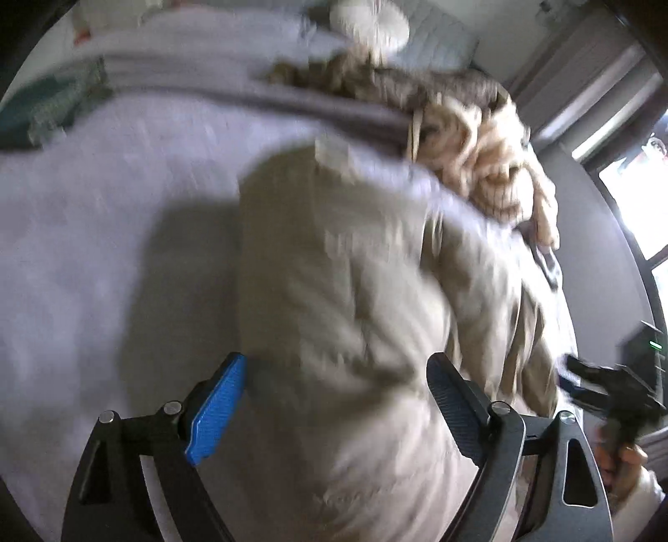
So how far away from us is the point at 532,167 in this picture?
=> Roughly 44.8 centimeters.
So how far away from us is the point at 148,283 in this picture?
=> Roughly 17.4 centimeters.
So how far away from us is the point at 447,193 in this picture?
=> Roughly 46.0 centimeters.
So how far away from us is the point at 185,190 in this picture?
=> Roughly 21.9 centimeters.
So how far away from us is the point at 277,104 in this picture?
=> Roughly 32.6 centimeters.
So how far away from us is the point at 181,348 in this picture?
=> Roughly 17.0 centimeters.
